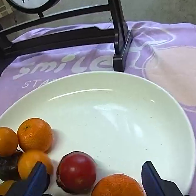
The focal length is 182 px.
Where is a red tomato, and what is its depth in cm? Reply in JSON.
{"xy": [78, 172], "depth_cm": 15.7}
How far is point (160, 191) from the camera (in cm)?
8.5
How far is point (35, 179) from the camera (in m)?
0.099
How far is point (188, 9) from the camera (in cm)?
71.0
